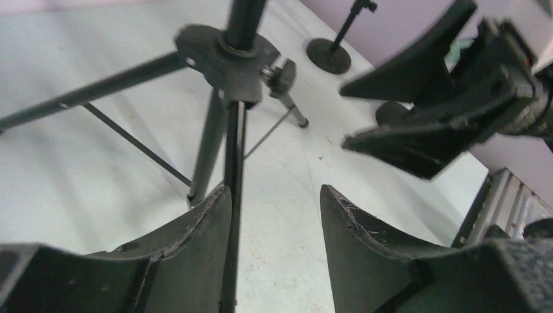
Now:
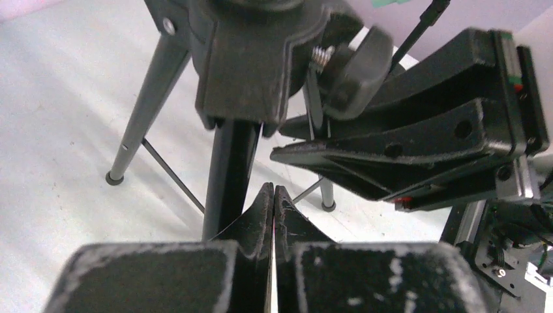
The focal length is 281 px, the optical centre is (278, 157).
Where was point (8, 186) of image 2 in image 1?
[73, 142]
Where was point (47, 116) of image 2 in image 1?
hidden
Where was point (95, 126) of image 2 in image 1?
[153, 109]
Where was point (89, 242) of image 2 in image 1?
[133, 205]
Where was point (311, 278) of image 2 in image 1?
on the gripper
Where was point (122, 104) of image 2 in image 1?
[178, 96]
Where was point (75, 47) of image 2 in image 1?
[145, 42]
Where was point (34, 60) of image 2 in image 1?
[110, 45]
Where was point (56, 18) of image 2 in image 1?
[134, 15]
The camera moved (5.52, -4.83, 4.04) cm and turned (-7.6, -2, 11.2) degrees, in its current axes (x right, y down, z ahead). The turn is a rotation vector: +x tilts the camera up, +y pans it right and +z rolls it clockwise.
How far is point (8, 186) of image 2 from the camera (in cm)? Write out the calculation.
Match in image 1: (73, 142)
Lens distortion: small
Corrected for the turn = (73, 142) rotated by (7.6, 2, -11.2) degrees = (84, 144)
Disparity in x = 84 − 8 = 76 px
Pixels from centre = 84 − 278 = -194 px
Depth = (focal length × move right − pixels from centre × move ahead) / disparity = (281 × 5.52 − (-194) × 4.04) / 76 = (1551.12 − (-783.76)) / 76 = 2334.88 / 76 = 30.7 cm
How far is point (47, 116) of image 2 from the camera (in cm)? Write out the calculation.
Match in image 1: hidden, so can't triangulate
Depth by eye ≈ 35.8 cm
